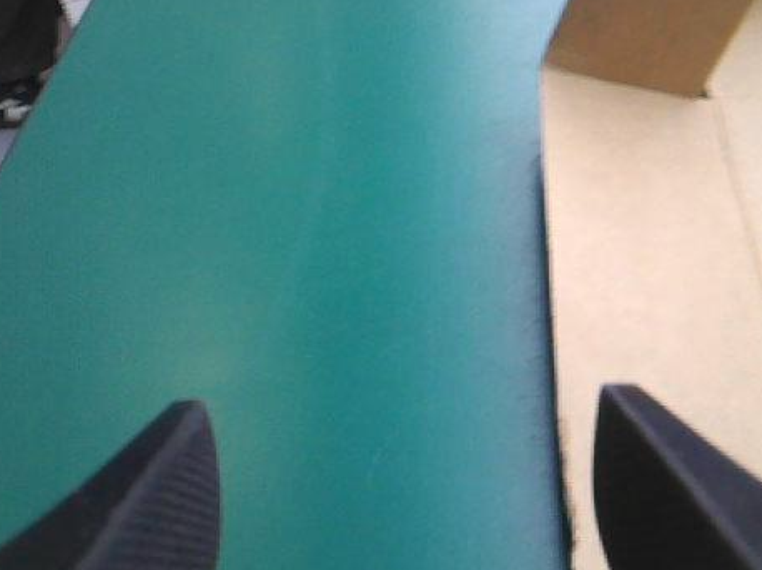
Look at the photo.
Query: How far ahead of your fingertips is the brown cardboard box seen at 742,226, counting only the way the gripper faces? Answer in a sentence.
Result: Projected onto the approach axis, the distance from the fingertips to the brown cardboard box seen at 742,226 comes to 10.1 inches.
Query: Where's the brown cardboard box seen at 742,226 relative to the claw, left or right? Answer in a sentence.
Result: Relative to the gripper, the brown cardboard box seen at 742,226 is on the right.
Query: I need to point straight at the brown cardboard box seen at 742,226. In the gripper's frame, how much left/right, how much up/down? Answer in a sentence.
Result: Move the gripper 6.4 inches to the right and 2.3 inches down.
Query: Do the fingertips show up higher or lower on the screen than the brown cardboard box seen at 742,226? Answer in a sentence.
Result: In the photo, the fingertips appear lower than the brown cardboard box seen at 742,226.
